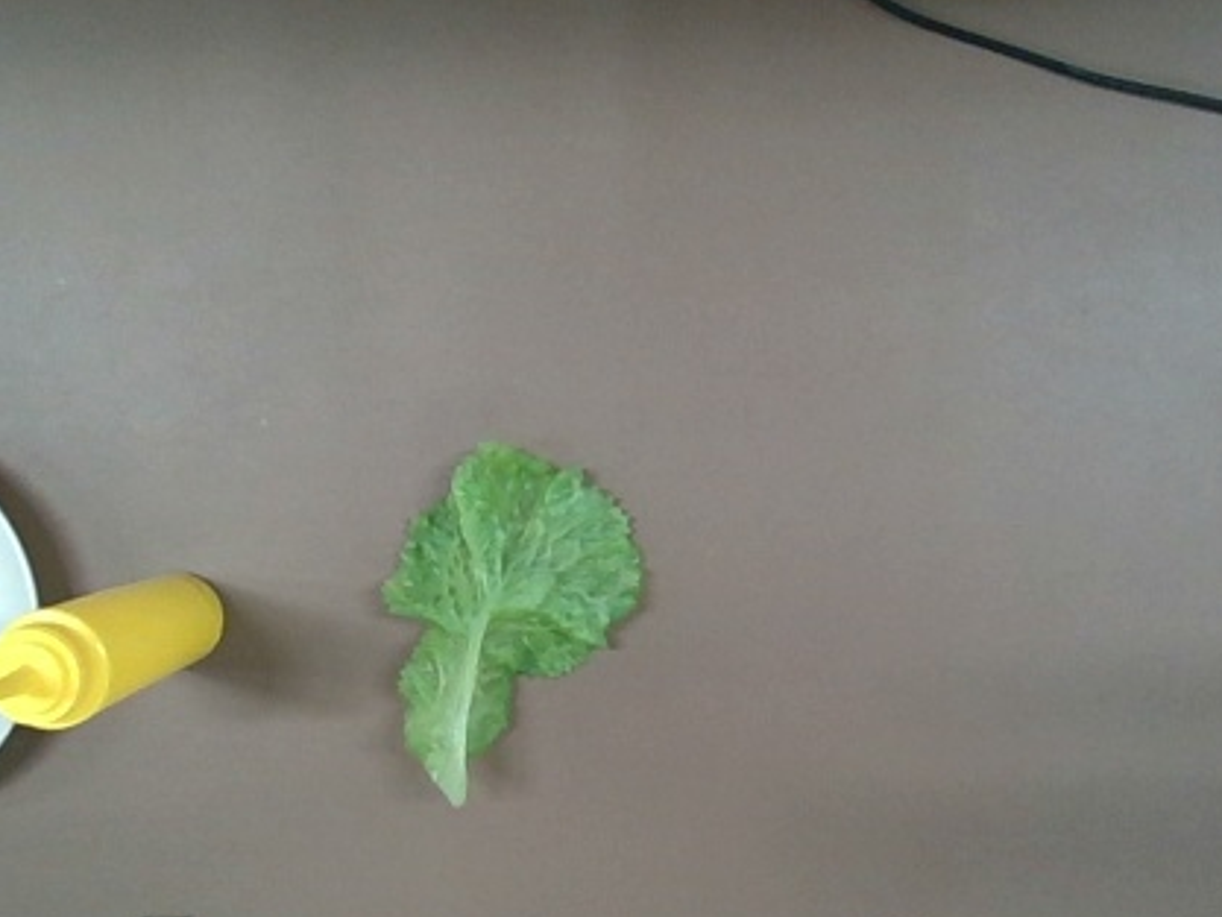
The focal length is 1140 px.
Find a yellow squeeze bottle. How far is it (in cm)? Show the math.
Location: (68, 660)
Edges: (85, 597), (118, 697)
Size in pixels = √((118 - 85)² + (697 - 597)²) = 105 px
Physical size ≈ 4.3 cm
Depth = focal length · physical size / size in pixels = 1140 · 4.3 / 105 = 46.7 cm
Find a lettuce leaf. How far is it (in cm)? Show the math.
Location: (520, 572)
Edges: (402, 699), (595, 486)
Size in pixels = √((595 - 402)² + (699 - 486)²) = 287 px
Physical size ≈ 14.3 cm
Depth = focal length · physical size / size in pixels = 1140 · 14.3 / 287 = 56.8 cm
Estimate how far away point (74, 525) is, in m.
0.577
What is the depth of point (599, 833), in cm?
58.5
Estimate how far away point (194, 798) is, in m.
0.586
